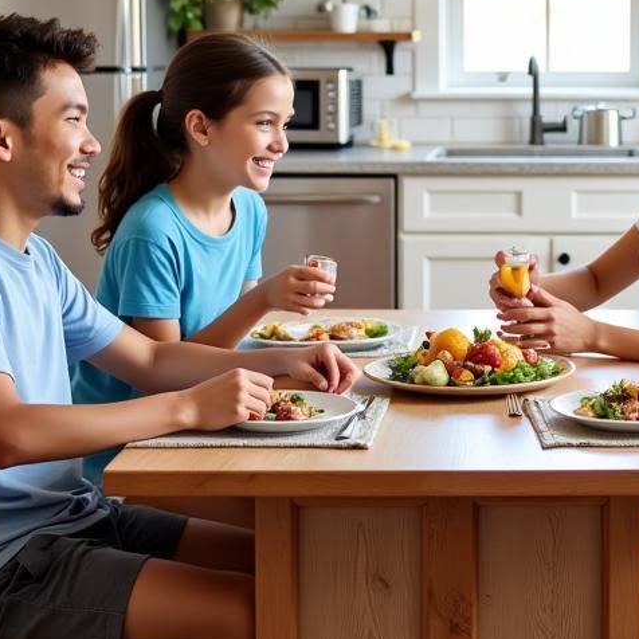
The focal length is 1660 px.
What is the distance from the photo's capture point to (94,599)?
2.18 metres

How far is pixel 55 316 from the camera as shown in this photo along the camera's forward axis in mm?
2395

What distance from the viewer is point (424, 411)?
230 centimetres

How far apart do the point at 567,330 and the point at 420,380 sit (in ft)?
1.10

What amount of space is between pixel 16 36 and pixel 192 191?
66 cm

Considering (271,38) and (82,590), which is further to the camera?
(271,38)

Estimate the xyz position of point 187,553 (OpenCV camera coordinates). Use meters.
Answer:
(-0.20, 0.35, 2.54)

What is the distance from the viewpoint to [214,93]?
285 cm

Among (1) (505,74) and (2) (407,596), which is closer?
(2) (407,596)

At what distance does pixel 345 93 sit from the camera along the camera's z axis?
16.6 ft

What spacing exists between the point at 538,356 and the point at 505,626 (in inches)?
18.8

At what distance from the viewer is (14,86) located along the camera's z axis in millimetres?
2282

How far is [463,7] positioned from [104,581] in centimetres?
361

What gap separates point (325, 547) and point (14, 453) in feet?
1.45

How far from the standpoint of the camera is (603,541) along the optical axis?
7.34 ft

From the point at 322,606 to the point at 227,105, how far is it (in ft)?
3.12

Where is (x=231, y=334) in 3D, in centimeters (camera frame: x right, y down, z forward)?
(-15, 3, 284)

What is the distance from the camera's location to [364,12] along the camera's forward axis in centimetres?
536

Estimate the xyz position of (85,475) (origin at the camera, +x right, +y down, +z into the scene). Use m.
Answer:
(-0.40, 0.27, 2.89)

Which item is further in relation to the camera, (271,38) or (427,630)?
(271,38)

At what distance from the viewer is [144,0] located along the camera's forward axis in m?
4.83
